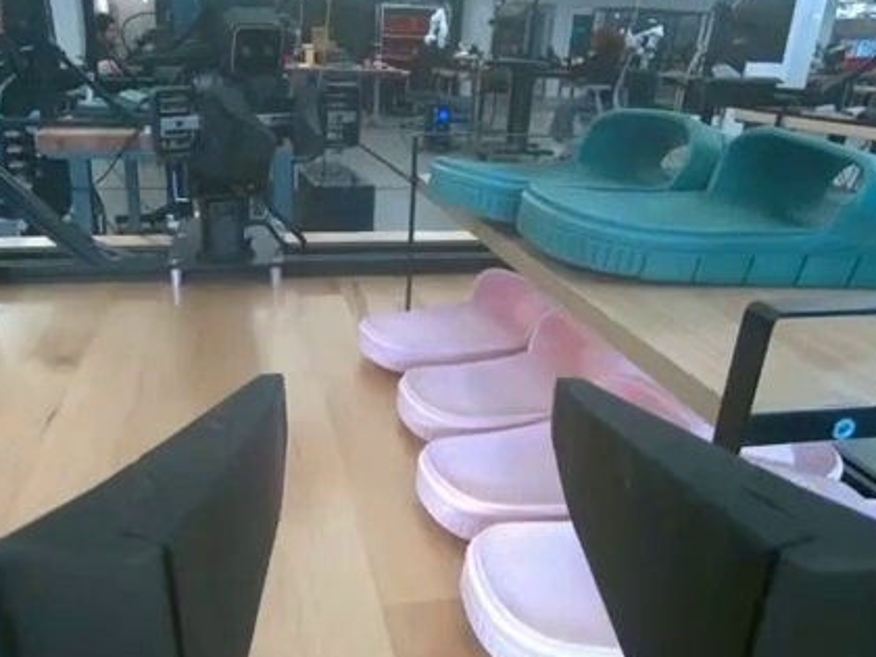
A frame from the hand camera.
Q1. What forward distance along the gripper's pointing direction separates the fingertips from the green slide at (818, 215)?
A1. 22 centimetres.

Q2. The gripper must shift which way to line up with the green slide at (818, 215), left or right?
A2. Right.

